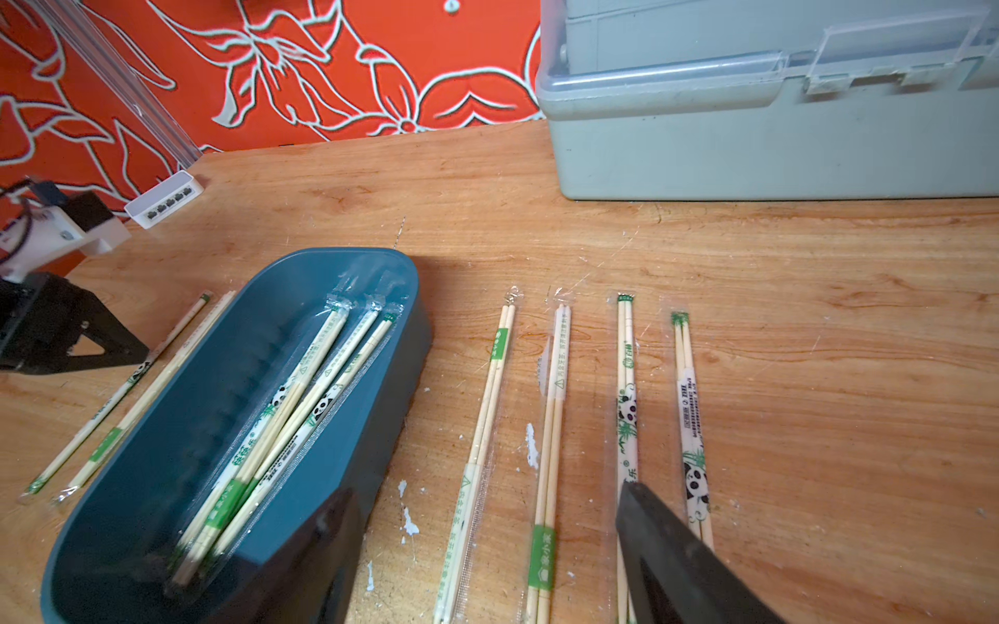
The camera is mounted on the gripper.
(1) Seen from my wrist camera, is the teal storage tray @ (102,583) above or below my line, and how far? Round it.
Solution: Measured in the wrist cam image, the teal storage tray's vertical distance from the end effector's aim line is 0.14 m down.
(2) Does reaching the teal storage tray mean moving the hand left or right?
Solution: Compared with the jaws, the teal storage tray is off to the left.
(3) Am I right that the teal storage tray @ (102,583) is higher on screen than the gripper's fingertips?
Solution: No.
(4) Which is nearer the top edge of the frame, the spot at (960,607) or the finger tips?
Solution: The finger tips are nearer the top of the frame than the spot at (960,607).
